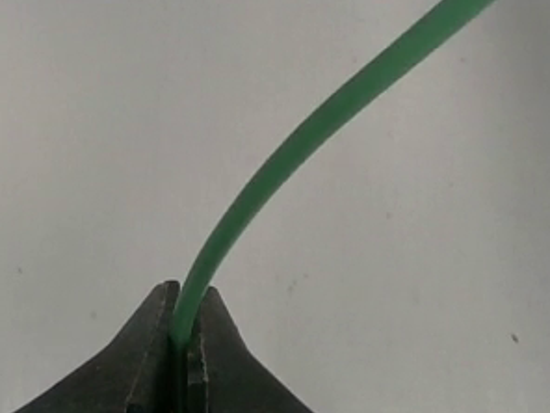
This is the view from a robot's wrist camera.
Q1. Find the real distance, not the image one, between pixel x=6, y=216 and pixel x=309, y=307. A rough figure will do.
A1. It comes to 140 mm.

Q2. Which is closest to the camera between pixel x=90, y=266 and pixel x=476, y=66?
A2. That's pixel x=90, y=266.

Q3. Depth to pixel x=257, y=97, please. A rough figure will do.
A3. Around 351 mm.

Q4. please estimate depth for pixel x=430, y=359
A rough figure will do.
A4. About 312 mm from the camera.

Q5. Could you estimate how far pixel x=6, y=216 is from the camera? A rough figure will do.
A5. About 316 mm.

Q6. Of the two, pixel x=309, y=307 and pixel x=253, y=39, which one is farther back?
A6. Pixel x=253, y=39, it's more distant.

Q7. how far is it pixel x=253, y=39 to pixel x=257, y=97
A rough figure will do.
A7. I get 33 mm.

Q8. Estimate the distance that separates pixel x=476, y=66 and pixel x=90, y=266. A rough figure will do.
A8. Roughly 211 mm in a straight line.

